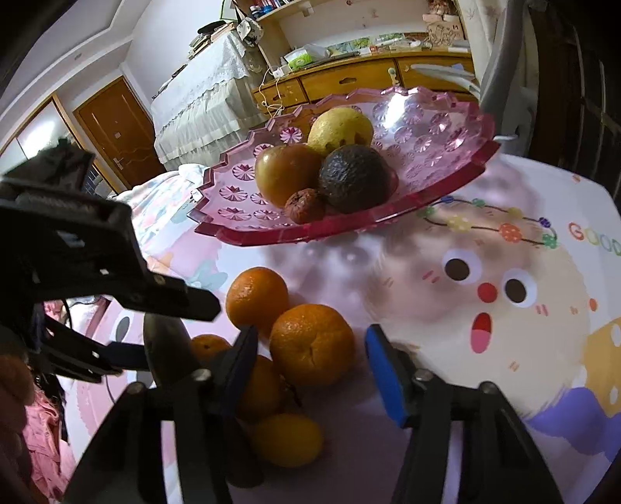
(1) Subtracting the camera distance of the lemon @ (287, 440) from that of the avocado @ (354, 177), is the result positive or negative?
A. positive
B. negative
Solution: A. positive
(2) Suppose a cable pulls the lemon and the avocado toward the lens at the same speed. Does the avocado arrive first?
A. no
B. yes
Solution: A. no
